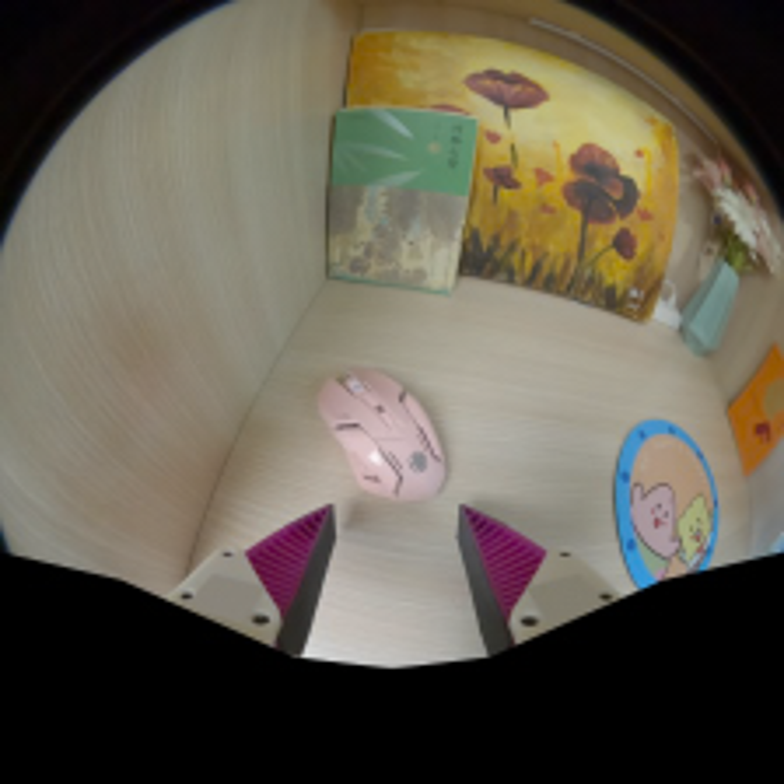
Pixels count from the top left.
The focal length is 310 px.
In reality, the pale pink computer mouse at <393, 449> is 0.061 metres wide.
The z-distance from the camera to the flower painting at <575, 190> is 0.274 metres.
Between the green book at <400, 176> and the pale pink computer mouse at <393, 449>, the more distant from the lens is the green book.
